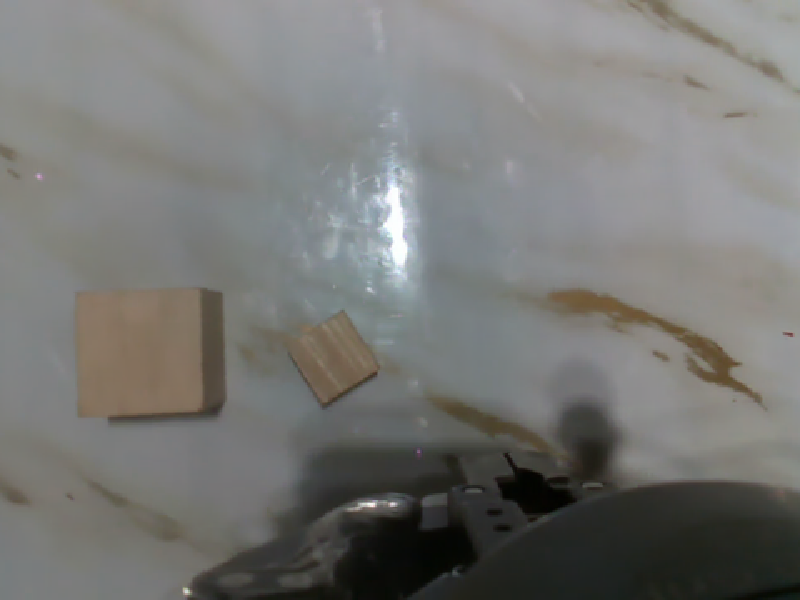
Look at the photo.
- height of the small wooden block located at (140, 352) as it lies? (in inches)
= 1.9
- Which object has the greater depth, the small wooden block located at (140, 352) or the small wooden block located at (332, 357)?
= small wooden block located at (332, 357)
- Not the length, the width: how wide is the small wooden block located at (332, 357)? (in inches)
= 1.2
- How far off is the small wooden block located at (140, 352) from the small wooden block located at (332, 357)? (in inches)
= 3.4
